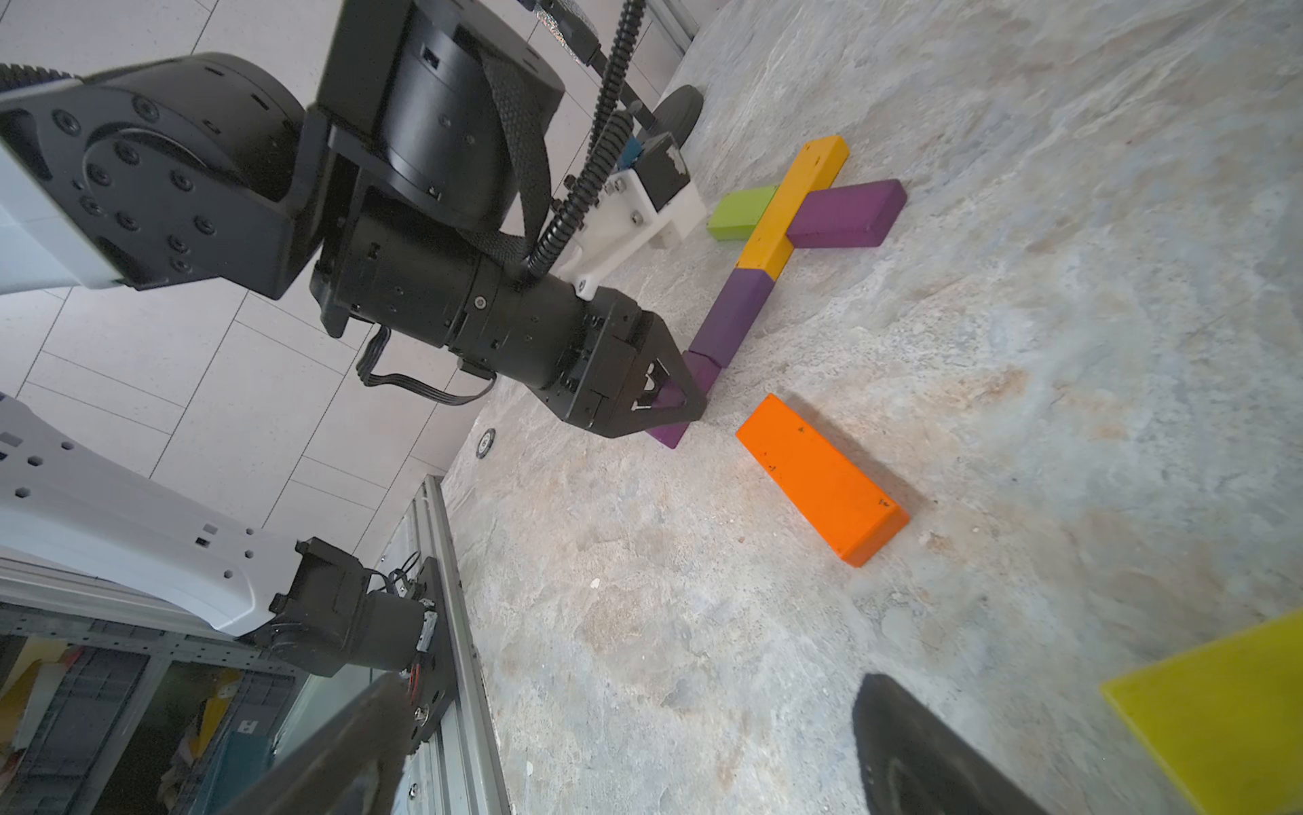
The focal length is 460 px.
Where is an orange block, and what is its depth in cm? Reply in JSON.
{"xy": [848, 507], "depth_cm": 18.8}
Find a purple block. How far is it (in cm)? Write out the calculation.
Location: (843, 216)
Edge pixels: (789, 226), (900, 210)
Span in pixels = √((900 − 789)² + (226 − 210)²) = 112 px
Physical span ≈ 6.2 cm
Depth = focal length × physical span / span in pixels = 460 × 6.2 / 112 = 25.5 cm
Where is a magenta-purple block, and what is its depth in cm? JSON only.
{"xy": [703, 369], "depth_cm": 29.7}
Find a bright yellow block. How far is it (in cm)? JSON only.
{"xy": [821, 159], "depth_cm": 29.3}
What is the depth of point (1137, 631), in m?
0.127
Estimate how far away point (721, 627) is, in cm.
22.7
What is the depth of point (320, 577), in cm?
40.1
